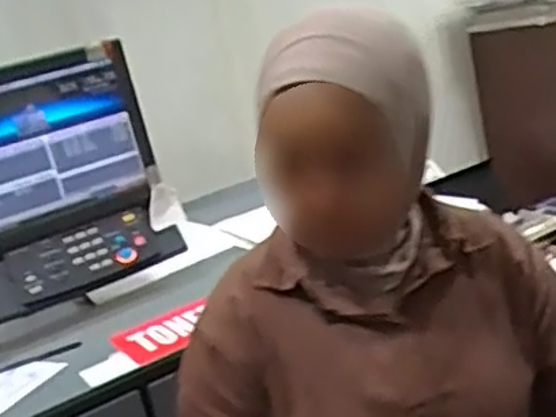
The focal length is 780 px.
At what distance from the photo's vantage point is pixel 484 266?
0.823 meters

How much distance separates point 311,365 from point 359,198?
177 mm

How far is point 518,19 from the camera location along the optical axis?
7.980 feet

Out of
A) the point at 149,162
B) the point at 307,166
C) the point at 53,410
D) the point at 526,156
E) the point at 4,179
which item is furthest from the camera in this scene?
the point at 526,156

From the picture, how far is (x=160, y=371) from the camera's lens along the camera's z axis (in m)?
1.131

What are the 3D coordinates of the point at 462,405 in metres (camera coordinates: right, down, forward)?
(0.178, 0.190, 0.763)

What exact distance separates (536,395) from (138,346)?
2.003 feet

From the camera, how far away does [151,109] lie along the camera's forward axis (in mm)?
2213

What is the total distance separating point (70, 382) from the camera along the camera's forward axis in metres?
1.125

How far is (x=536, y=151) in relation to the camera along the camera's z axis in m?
2.491

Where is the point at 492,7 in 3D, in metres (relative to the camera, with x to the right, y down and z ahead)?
(0.673, -0.631, 2.480)

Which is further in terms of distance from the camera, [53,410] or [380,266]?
[53,410]

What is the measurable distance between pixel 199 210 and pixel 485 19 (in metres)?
1.279

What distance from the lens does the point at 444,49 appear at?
2599 mm

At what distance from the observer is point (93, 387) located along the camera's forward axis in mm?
1086

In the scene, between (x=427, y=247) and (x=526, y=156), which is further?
(x=526, y=156)

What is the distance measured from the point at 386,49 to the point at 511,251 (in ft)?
0.884

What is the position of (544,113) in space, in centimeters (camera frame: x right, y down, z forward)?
(82.4, -29.3, 244.9)

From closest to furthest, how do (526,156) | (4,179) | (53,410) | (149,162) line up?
(53,410)
(4,179)
(149,162)
(526,156)

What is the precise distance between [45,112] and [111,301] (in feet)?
1.226

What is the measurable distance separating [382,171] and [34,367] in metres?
0.721

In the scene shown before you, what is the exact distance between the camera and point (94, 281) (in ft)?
4.398

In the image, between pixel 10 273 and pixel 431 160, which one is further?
pixel 431 160
